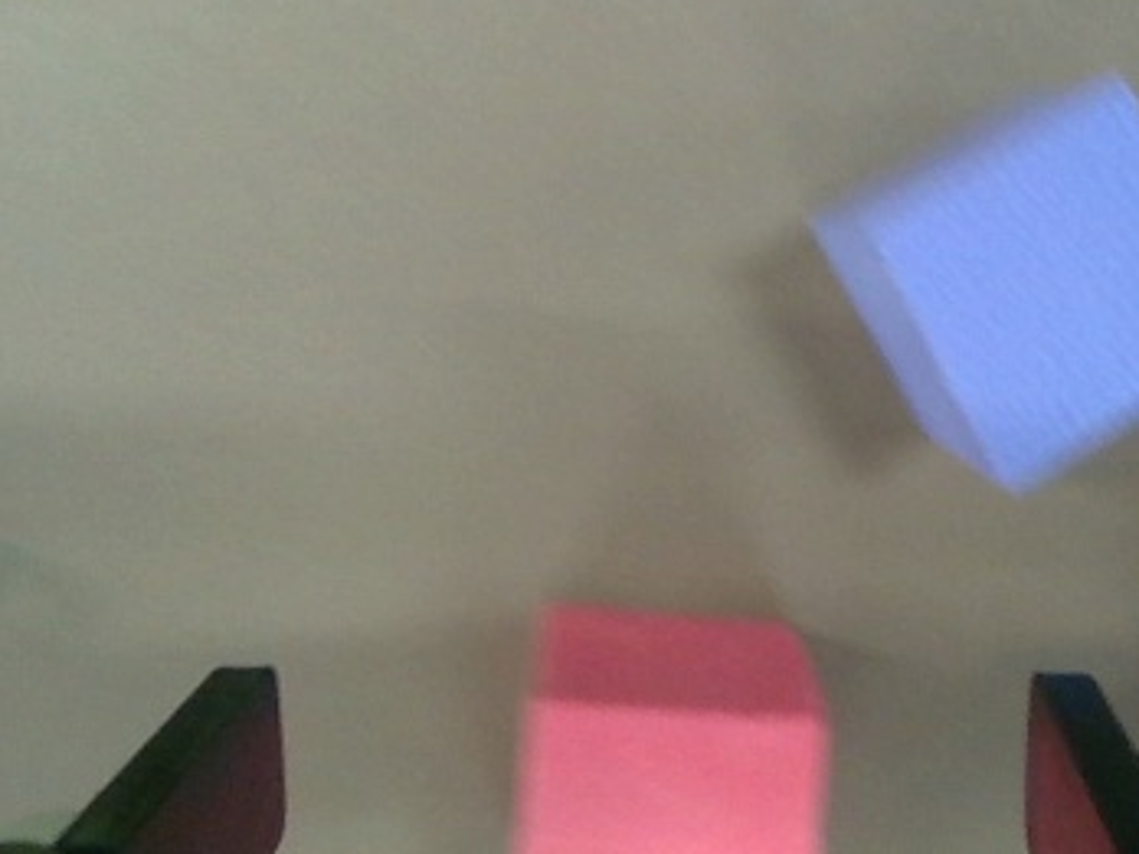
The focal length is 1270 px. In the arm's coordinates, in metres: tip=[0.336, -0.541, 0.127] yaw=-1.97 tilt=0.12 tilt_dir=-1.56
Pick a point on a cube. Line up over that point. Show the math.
Cube: at (662, 806)
Spot straight below the gripper: (625, 511)
Gap right in the image ≈ 0.004 m
Gap up in the image ≈ -0.044 m
Image right, in the arm's axes = (cos(yaw), sin(yaw)) = (cos(-1.97), sin(-1.97)) = (-0.389, -0.921)
Image up, in the arm's axes = (-sin(yaw), cos(yaw)) = (0.921, -0.389)
Move = gap right * image right + gap up * image up = 0.004 * (-0.389, -0.921) + (-0.044) * (0.921, -0.389) = (-0.042, 0.013) m
Target = tip + move = (0.336, -0.541) + (-0.042, 0.013) = (0.294, -0.528) m
Distance to move = sqrt((-0.042)^2 + 0.013^2) = 0.044 m
Lined up before the move (within 0.02 m)? 0.044 >= 0.02, so no
